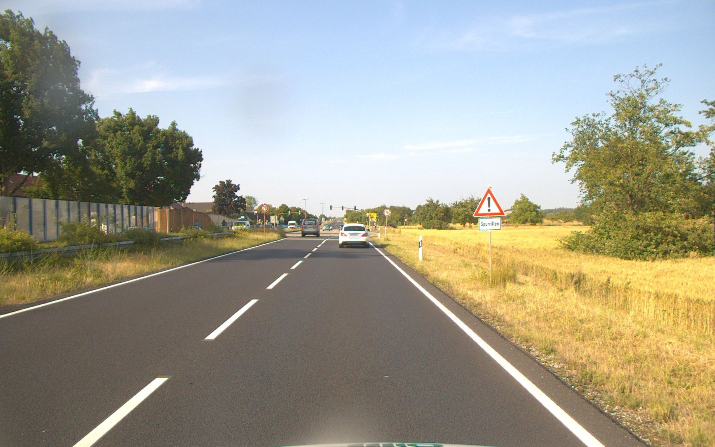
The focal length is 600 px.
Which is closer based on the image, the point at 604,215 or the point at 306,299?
the point at 306,299

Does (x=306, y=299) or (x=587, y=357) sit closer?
(x=587, y=357)

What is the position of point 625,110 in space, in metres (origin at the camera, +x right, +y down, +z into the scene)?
(11.45, -4.54, 26.30)

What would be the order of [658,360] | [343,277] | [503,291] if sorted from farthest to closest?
[343,277] → [503,291] → [658,360]

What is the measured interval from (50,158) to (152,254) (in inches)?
1354

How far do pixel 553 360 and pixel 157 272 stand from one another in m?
14.1

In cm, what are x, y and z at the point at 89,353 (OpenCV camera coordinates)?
(-318, 148, 700)

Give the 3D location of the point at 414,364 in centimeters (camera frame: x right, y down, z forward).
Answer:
(56, 150, 655)

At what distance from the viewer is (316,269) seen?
19.5 m

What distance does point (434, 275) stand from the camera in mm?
16844

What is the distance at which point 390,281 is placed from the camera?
619 inches

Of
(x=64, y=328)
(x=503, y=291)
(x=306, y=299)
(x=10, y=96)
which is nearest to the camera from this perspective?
(x=64, y=328)

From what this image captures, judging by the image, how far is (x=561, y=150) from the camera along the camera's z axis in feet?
95.4

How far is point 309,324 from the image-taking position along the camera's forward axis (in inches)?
362

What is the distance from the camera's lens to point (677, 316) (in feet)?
41.8

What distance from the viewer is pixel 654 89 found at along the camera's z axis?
2828cm

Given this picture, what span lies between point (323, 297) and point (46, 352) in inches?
229

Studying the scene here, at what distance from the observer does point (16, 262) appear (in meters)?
15.2

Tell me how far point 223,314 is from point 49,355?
11.1 ft

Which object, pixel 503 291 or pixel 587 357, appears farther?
pixel 503 291

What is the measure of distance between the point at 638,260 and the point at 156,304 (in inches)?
742

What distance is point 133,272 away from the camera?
17670 millimetres

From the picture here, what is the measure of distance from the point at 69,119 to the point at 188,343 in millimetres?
45108
